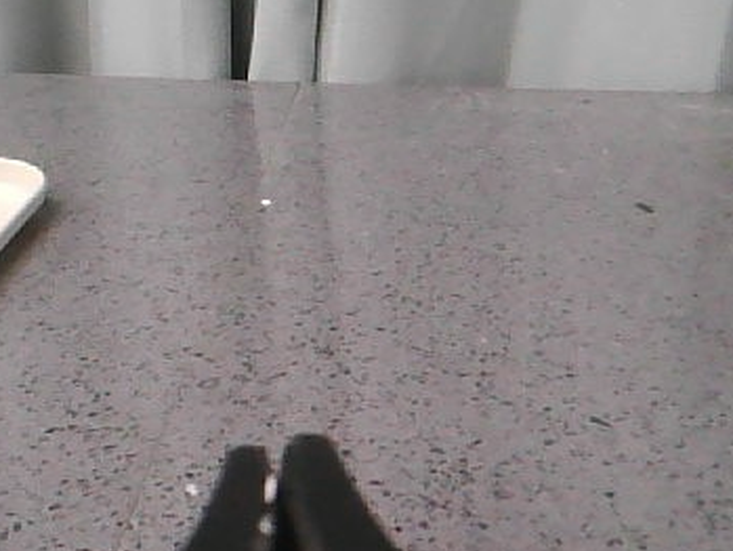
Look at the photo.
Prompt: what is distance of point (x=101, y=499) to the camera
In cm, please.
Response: Roughly 26.1 centimetres.

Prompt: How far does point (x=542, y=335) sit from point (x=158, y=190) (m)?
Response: That's roughly 0.196 metres.

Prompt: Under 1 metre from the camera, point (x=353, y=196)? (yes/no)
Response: Yes

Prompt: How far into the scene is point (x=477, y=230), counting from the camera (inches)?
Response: 16.9 inches.

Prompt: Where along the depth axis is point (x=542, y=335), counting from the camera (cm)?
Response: Roughly 34.9 centimetres from the viewpoint.

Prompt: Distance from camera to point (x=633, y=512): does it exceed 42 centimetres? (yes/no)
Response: No

